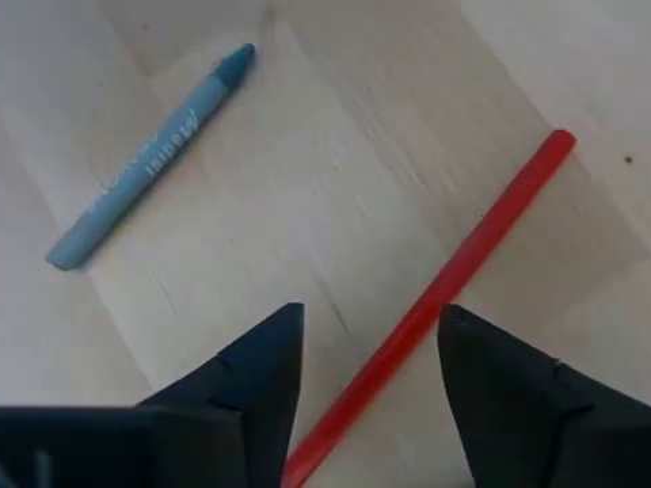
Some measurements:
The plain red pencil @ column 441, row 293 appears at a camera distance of thirteen centimetres.
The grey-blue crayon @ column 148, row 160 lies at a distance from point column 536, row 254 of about twelve centimetres.
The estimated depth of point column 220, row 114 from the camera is fourteen centimetres.
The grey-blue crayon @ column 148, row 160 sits fourteen centimetres from the camera.
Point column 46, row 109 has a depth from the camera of fourteen centimetres.
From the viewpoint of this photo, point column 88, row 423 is three centimetres away.
